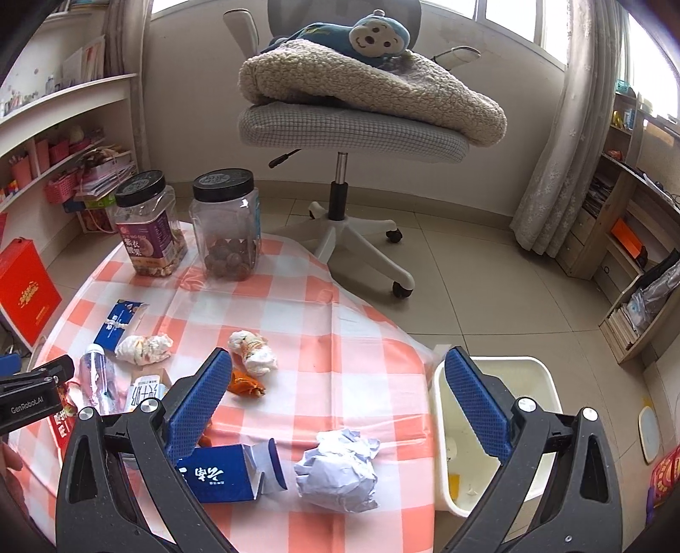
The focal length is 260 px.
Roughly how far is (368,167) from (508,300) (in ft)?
2.782

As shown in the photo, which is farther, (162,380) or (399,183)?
(399,183)

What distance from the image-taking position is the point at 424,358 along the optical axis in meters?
0.348

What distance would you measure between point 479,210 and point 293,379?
1339 mm

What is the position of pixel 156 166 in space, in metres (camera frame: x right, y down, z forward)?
(-0.984, -0.596, 1.060)

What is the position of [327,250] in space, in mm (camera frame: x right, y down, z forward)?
(-35, -79, 757)

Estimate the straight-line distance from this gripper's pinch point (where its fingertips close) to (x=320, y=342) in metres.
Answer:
0.212

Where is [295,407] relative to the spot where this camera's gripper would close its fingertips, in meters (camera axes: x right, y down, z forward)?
(-0.051, 0.107, 0.134)

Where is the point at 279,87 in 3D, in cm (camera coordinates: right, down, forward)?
(-10.4, -32.6, 35.3)

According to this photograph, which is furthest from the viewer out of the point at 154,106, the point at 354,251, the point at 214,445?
the point at 154,106

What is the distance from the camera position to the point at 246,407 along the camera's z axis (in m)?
0.254

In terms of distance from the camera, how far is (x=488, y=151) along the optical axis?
1040 millimetres

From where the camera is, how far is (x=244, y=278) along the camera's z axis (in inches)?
15.85

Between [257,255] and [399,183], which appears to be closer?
[257,255]

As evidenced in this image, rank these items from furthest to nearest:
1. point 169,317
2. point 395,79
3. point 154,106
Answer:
point 154,106 > point 395,79 > point 169,317

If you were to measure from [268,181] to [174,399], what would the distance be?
126.4 cm

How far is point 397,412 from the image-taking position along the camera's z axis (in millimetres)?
268

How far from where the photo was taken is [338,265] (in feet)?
2.872

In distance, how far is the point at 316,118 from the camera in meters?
0.361

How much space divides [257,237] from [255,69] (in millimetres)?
300

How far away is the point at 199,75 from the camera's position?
0.797 metres

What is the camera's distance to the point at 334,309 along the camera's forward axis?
0.372 metres

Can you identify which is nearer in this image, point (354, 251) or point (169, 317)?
point (169, 317)

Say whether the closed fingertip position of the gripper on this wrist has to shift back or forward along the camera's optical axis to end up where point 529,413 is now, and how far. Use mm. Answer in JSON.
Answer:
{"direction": "back", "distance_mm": 73}

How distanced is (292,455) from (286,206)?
1105mm

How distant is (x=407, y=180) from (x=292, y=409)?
46.31 inches

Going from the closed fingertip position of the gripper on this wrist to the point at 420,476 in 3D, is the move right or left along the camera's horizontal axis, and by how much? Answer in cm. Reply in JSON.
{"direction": "right", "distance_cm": 8.5}
